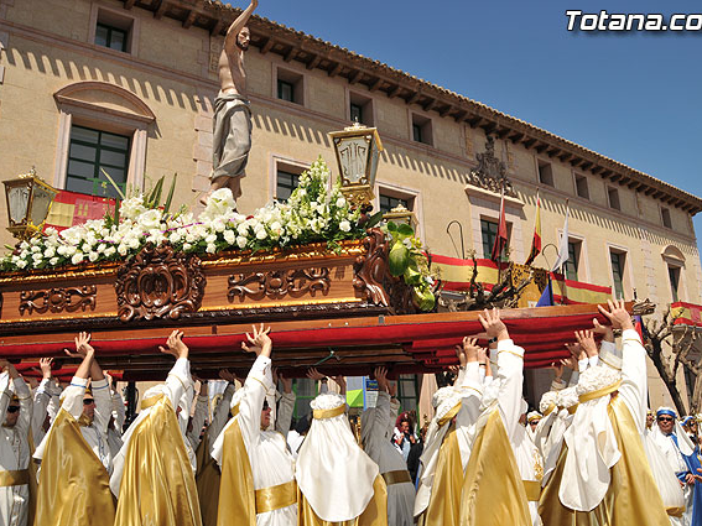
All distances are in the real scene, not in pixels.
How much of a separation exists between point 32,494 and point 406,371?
13.7ft

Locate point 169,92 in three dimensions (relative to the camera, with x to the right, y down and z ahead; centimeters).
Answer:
(-429, -402, 1296)

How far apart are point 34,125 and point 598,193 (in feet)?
66.0

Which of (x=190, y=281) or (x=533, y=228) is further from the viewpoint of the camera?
(x=533, y=228)

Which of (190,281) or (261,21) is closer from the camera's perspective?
(190,281)

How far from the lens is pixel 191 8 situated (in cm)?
1300

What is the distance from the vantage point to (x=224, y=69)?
5.99m

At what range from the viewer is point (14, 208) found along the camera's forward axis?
6480 mm

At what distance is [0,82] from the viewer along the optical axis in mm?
10883

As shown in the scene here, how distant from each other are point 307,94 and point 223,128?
33.2ft

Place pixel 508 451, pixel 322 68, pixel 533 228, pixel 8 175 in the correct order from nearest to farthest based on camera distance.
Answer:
pixel 508 451 < pixel 8 175 < pixel 322 68 < pixel 533 228

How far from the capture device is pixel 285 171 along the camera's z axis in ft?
47.6

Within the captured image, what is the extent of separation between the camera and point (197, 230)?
436cm

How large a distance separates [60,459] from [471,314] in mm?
3442

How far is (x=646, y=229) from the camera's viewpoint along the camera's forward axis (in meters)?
24.1

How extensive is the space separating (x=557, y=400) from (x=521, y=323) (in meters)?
2.05

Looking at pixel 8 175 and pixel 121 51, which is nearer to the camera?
pixel 8 175

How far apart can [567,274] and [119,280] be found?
18.9 meters

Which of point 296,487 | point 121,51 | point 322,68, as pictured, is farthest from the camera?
point 322,68

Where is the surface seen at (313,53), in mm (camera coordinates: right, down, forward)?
(-1021, -5752, 15132)

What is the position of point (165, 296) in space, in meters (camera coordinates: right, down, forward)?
(-1.45, 0.26, 4.29)

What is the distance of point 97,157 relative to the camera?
11.9 m

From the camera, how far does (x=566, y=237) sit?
631 inches
